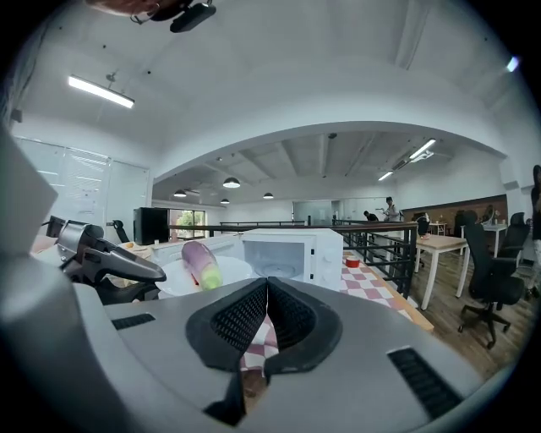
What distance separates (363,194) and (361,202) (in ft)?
1.225

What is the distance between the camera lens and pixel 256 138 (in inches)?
61.90

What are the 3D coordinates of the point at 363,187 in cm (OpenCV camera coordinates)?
(403.2, -112.5, 476.7)

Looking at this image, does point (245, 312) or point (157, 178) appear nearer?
point (245, 312)

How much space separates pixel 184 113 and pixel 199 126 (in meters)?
0.972

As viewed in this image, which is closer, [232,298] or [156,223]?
[232,298]

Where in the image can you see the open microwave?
(292,255)

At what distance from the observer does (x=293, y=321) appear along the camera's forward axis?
2.66 inches

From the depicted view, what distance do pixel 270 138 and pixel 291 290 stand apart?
1.837 meters

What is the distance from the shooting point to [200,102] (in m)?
2.031

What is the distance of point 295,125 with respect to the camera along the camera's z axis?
1.381 meters

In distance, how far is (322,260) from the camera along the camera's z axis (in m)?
0.431

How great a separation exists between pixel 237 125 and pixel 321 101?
47.90 inches

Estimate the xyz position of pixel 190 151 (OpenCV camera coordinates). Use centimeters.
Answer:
(-148.8, -114.3, 201.5)

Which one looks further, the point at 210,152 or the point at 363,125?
the point at 210,152

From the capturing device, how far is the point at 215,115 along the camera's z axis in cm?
185.3

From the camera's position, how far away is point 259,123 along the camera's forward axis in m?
1.548

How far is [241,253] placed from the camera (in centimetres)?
56.6
